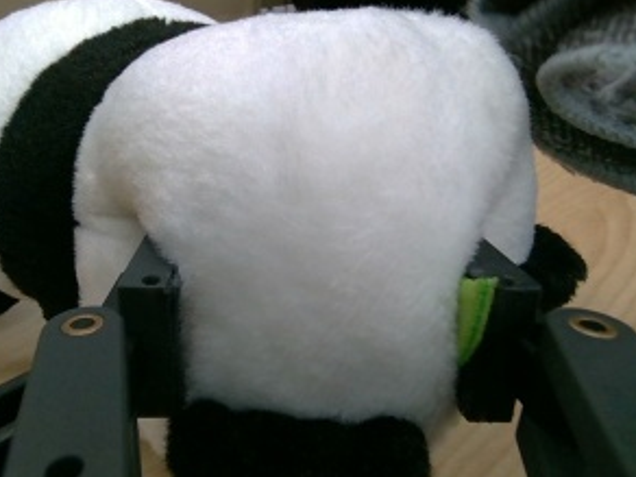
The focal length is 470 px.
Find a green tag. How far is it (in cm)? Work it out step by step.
Location: (475, 314)
Opposite edges: (460, 367), (480, 279)
Size in the image = sqrt((480 - 460)**2 + (367 - 279)**2) = 90 px
Actual size ~ 1.5 cm
Distance = focal length * actual size / size in the image = 470 * 1.5 / 90 = 7.8 cm
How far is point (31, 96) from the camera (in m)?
0.10
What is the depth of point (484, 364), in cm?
7.7
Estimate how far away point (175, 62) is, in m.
0.08
